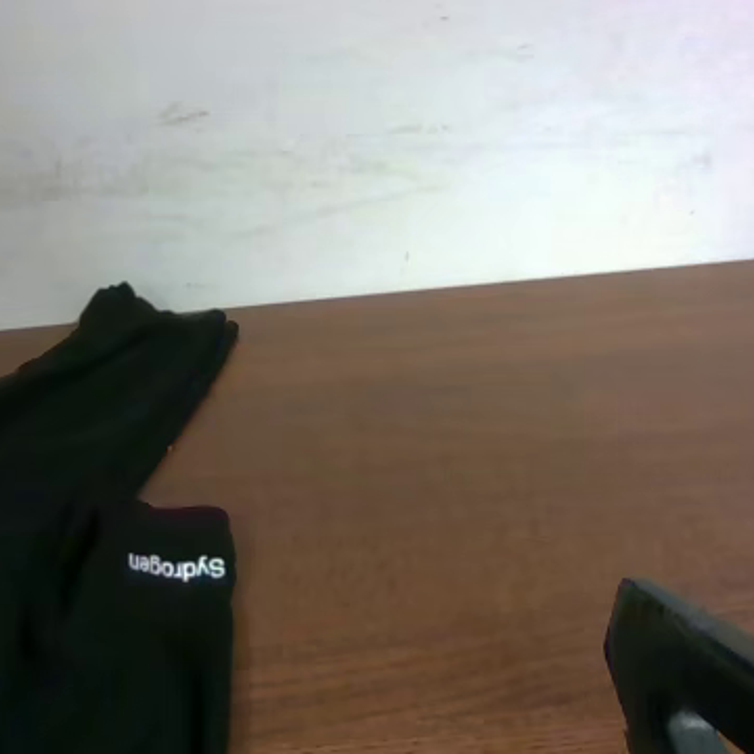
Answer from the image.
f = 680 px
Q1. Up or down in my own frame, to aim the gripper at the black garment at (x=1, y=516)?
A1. Move down.

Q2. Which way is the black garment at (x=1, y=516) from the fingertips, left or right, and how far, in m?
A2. I'd say 0.148 m left.

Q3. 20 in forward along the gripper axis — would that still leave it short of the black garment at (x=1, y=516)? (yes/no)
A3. No.

